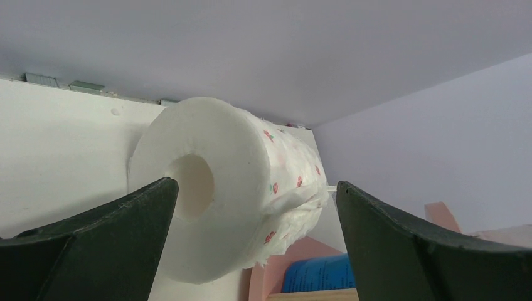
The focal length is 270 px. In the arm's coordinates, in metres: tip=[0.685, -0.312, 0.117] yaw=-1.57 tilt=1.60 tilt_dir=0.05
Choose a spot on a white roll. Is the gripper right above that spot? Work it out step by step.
White roll: pixel (244, 169)
Where the gripper would land: (213, 198)
Error right in the picture ≈ -0.011 m (measured in the arm's xy plane; from this camera angle, the point appears right of the landing spot)
Error up in the picture ≈ 0.003 m
Picture right, in the arm's axes = (cos(yaw), sin(yaw)) = (cos(-1.57), sin(-1.57)) = (0.001, -1.000)
Picture up, in the arm's axes = (-sin(yaw), cos(yaw)) = (1.000, 0.001)
Move = error right · picture right + error up · picture up = -0.011 · (0.001, -1.000) + 0.003 · (1.000, 0.001) = (0.003, 0.011) m
New position = tip + move = (0.685, -0.312) + (0.003, 0.011) = (0.688, -0.301) m
Distance to move = √(0.003² + 0.011²) = 0.011 m
Lined up (within 0.02 m)? 0.011 < 0.02, so yes
